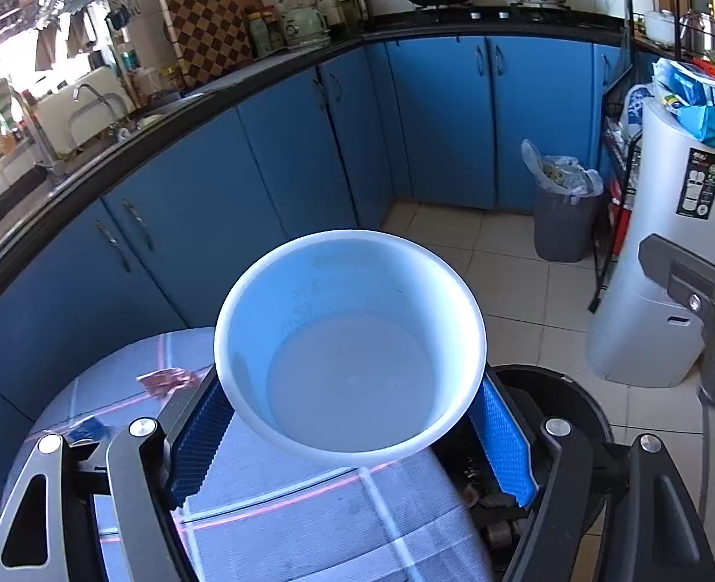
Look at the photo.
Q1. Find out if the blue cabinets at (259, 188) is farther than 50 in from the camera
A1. nope

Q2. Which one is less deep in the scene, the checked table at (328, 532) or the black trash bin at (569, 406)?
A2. the checked table

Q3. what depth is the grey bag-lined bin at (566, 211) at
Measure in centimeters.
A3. ~97.4 cm

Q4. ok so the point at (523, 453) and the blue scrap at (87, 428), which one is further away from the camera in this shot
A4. the blue scrap at (87, 428)

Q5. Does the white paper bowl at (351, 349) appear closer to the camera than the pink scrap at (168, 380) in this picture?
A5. yep

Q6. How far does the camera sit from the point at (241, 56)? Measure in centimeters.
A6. ~104.0 cm

